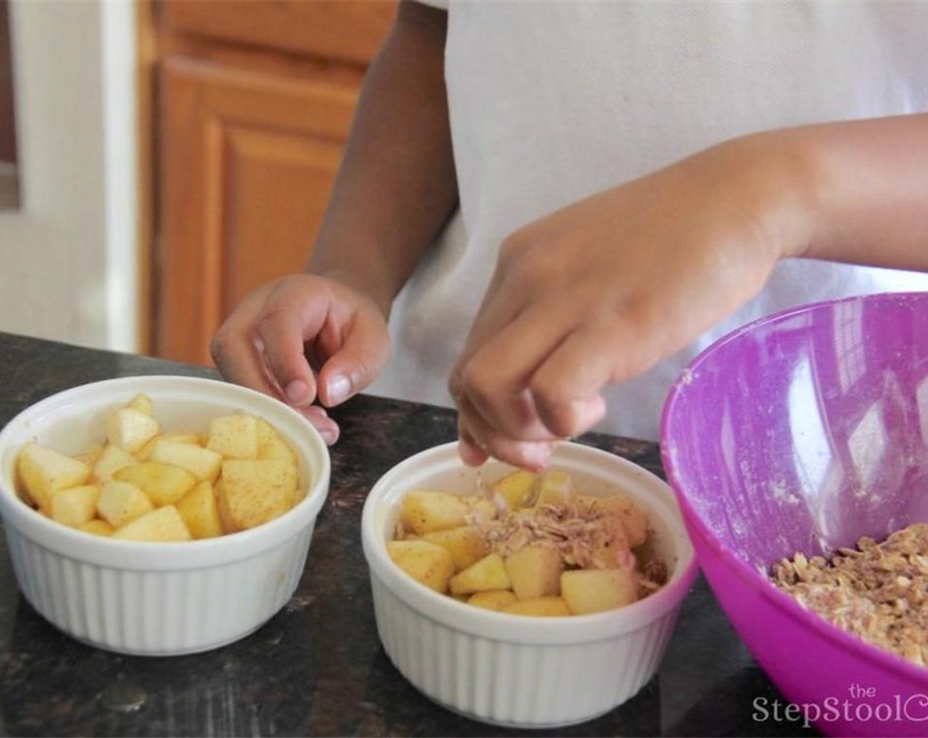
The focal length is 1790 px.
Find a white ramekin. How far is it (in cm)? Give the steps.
Pixel: (522, 644)
Endpoints: (375, 593), (673, 621)
Apparent span = √((673 - 375)² + (621 - 593)²) = 299 px
True span ≈ 9.4 cm
Depth = focal length · true span / apparent span = 1790 · 9.4 / 299 = 56.3 cm
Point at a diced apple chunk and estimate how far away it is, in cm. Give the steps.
Pixel: (159, 481)
Endpoints: (115, 472), (192, 487)
Apparent span = √((192 - 115)² + (487 - 472)²) = 78 px
True span ≈ 2.6 cm
Depth = focal length · true span / apparent span = 1790 · 2.6 / 78 = 59.7 cm
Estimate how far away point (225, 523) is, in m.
0.59
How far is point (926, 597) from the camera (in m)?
0.60
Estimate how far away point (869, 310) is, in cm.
66.7
